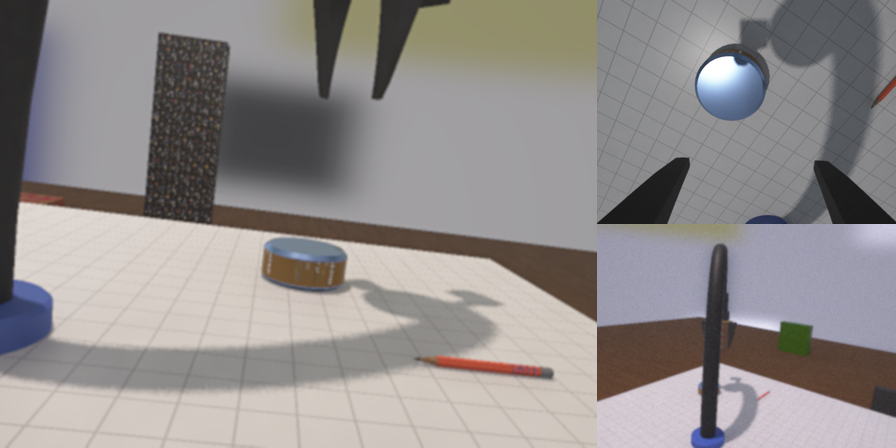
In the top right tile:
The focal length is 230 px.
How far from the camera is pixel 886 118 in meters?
0.312

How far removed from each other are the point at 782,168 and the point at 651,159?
203 mm

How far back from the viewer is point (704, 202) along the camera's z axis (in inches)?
15.12

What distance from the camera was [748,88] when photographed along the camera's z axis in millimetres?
263

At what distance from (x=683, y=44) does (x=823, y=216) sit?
35.7cm

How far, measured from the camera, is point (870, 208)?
3.59 inches

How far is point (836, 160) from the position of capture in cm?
34.2

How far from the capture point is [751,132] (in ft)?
1.072

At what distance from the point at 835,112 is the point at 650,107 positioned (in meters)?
0.257

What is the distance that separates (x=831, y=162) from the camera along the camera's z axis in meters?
0.344

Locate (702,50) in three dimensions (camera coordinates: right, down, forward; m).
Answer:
(-0.055, -0.077, 0.281)

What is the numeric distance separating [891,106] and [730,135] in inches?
8.93

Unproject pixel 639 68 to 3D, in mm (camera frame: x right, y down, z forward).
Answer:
(-138, -57, 293)

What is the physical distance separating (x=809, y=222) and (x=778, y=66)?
0.285 meters

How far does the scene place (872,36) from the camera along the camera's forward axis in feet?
0.881

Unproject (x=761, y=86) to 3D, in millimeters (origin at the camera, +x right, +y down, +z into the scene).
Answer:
(18, -30, 262)

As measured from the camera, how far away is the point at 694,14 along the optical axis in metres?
0.265
